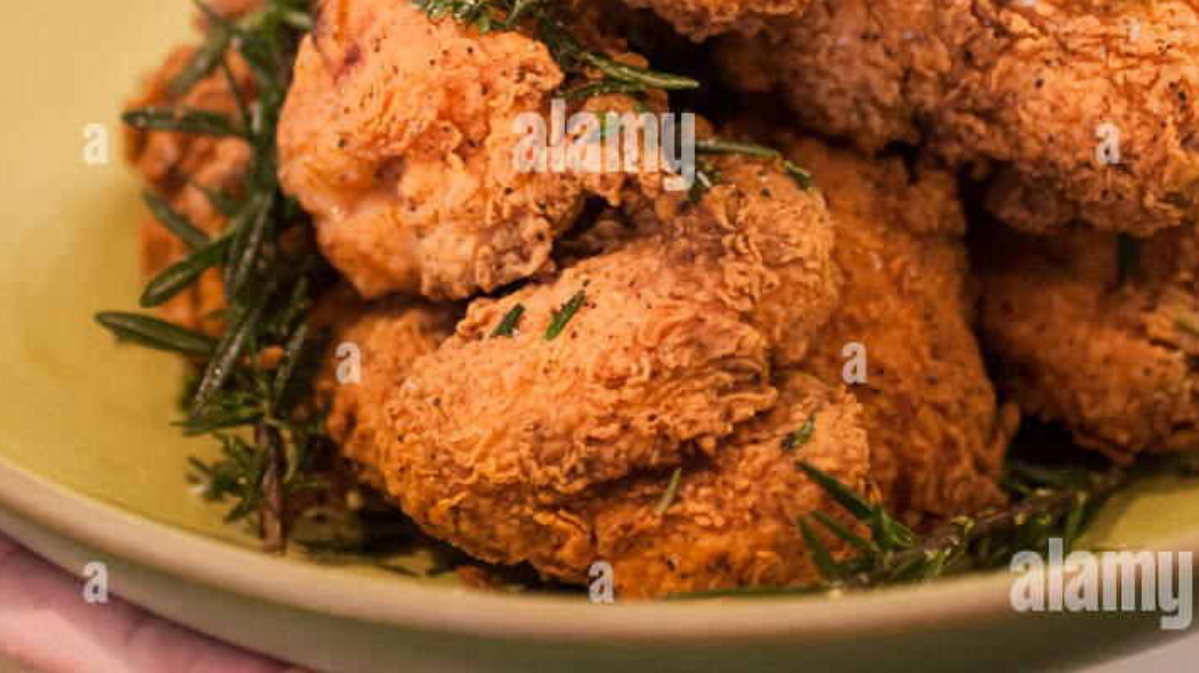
what's the real distance the rosemary sprig at 957,535 to the fried chicken piece at 1021,2
[inches]
=> 3.5 inches
The rosemary sprig at 957,535 is how far from the camera (inches)?
=> 14.0 inches
Report the depth value at the fried chicken piece at 1021,2. [inches]
=> 14.5 inches
